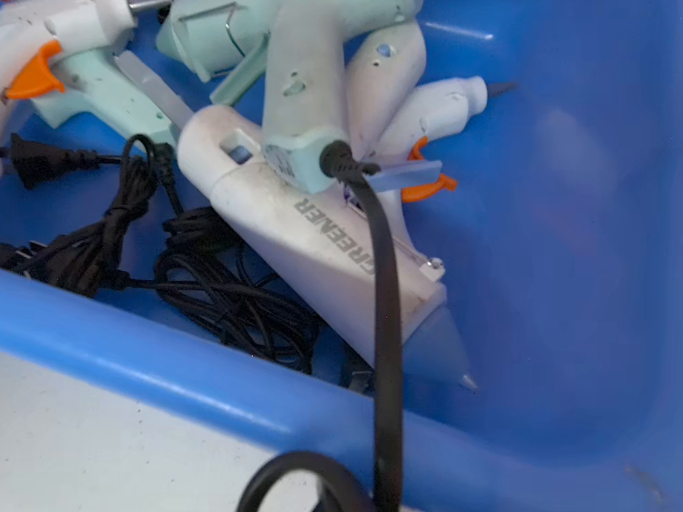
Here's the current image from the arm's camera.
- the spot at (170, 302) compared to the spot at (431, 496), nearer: The spot at (431, 496).
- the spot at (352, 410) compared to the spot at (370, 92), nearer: The spot at (352, 410).
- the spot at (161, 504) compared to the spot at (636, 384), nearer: The spot at (636, 384).
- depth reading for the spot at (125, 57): 10.6 inches.
